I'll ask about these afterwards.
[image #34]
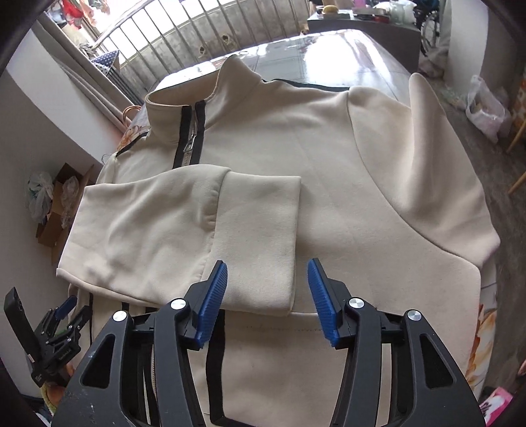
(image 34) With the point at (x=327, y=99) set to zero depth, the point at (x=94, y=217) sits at 4.9 centimeters.
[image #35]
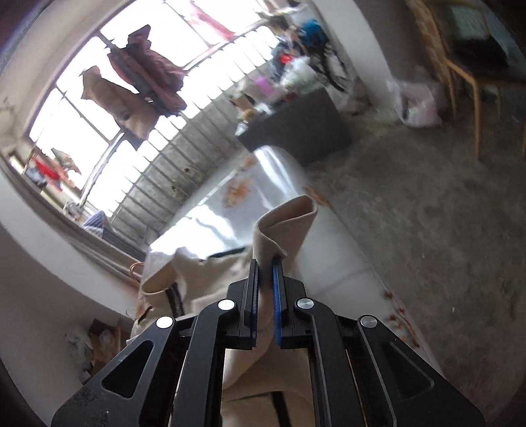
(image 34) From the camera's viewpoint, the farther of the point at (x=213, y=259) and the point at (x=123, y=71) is the point at (x=123, y=71).
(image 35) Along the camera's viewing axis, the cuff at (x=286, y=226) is 12.8 centimeters out.
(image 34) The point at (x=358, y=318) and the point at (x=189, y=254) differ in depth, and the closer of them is the point at (x=358, y=318).
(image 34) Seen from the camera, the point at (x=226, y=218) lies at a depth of 16.2 centimeters.
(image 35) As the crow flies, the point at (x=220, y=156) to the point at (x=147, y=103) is 106.0 centimeters.
